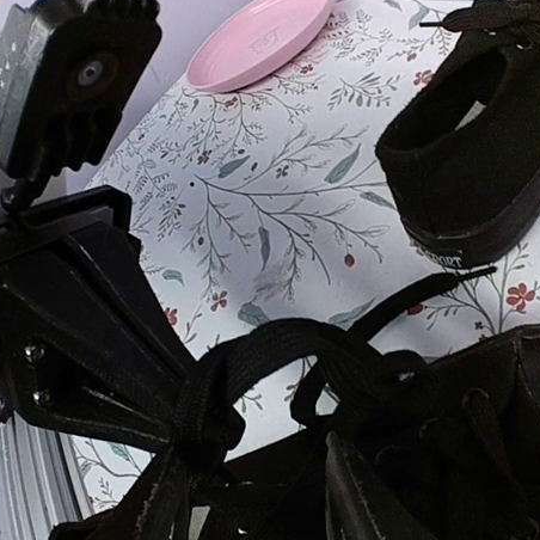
Query: Robot, how far forward along the gripper's axis is the black canvas shoe located at (476,154) from your fingertips? Report lengths in centimeters.
Result: Roughly 7.9 centimeters
Query: What lateral offset separates the floral cloth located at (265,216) from the gripper's fingertips? Report lengths in centimeters.
Result: 1.0 centimeters right
Query: Gripper-to-black canvas shoe located at (476,154) alignment offset, please. Report lengths in centimeters.
Result: 8.7 centimeters right; 6.2 centimeters up
